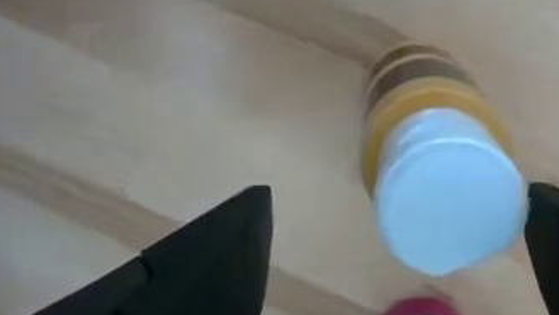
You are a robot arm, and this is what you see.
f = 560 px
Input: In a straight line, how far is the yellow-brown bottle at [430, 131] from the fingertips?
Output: The gap is 1.8 cm.
